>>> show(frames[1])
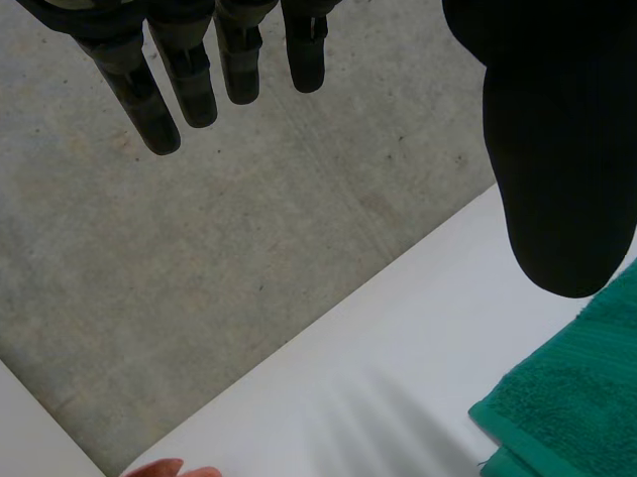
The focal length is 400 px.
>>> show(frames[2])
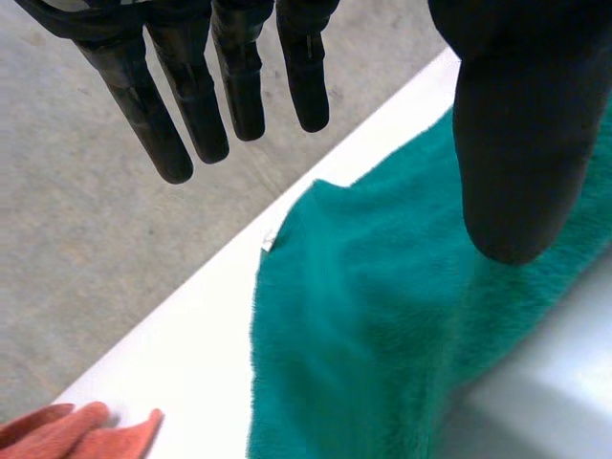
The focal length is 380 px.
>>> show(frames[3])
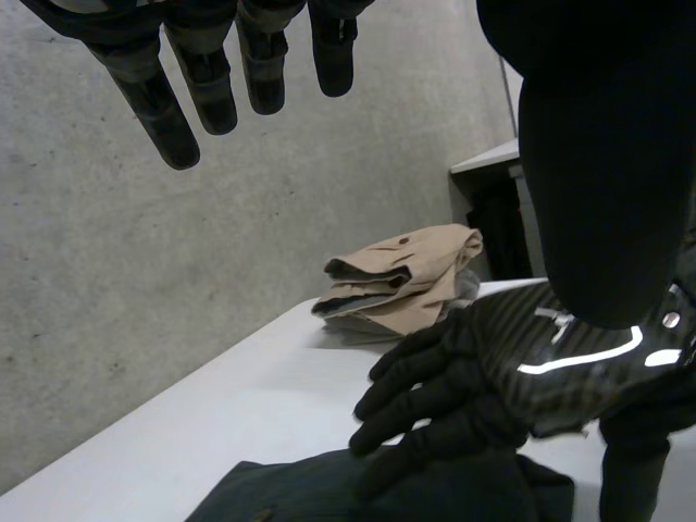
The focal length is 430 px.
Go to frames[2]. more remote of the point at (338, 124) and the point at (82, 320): The point at (338, 124).
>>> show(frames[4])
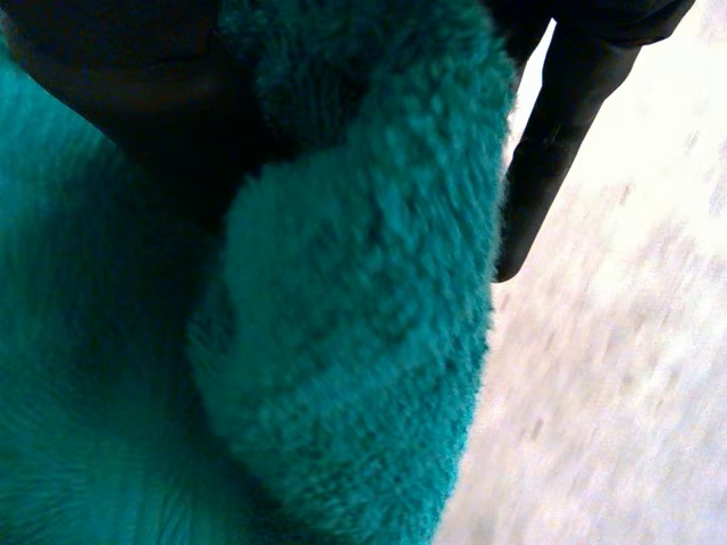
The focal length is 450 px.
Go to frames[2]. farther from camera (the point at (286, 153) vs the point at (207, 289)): The point at (286, 153).
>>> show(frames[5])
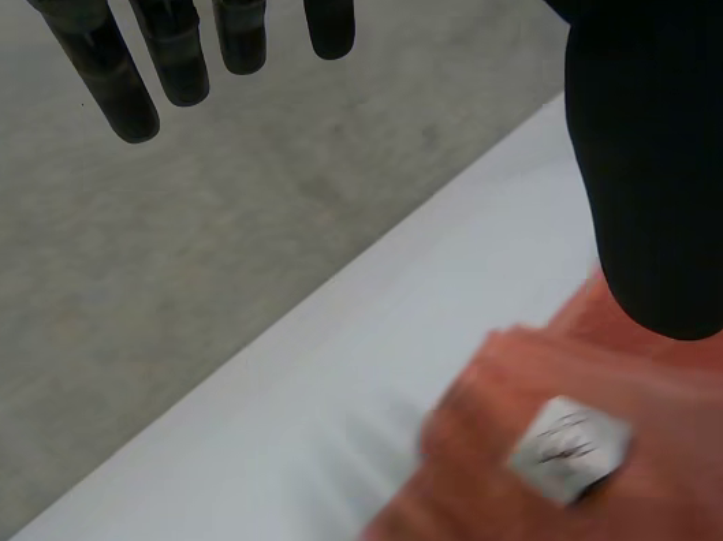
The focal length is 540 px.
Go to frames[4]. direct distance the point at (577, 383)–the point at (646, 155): 323 mm.
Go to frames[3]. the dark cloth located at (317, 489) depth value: 351 mm.
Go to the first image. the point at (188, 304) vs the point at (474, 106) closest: The point at (188, 304).
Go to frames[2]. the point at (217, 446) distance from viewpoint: 236 mm.
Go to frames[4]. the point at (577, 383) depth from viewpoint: 472 mm.
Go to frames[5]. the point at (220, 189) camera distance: 653 mm.
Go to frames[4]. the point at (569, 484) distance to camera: 438 mm.
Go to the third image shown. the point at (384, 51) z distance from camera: 1409 mm.
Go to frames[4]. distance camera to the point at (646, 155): 576 mm.
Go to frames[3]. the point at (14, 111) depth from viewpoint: 582 mm.
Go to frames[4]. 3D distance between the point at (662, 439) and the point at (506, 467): 170 mm.
